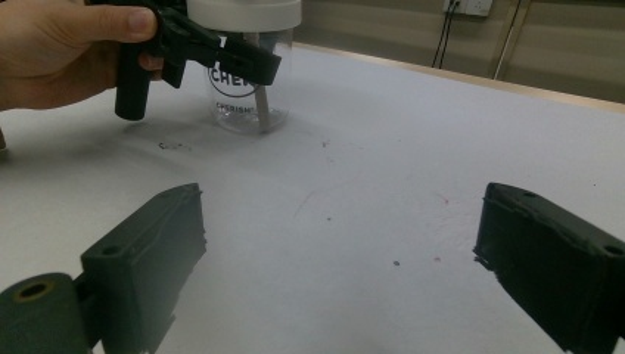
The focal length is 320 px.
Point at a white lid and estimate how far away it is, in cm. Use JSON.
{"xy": [224, 15], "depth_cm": 20.7}
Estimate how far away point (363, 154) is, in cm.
25.1
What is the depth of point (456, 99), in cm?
34.4
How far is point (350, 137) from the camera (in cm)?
27.3
